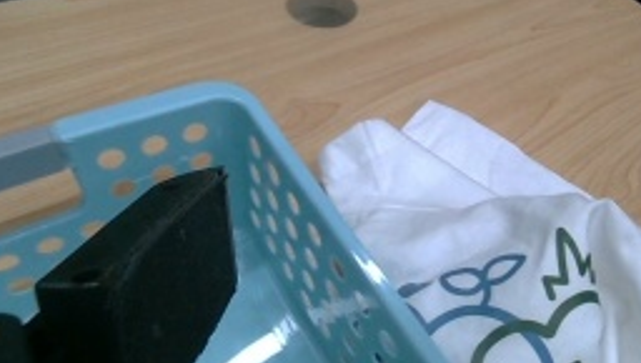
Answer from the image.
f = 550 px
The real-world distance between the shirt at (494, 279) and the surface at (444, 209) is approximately 0.064 meters.
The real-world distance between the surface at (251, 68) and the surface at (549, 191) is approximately 0.192 meters.
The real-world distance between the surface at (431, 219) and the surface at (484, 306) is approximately 0.054 meters.
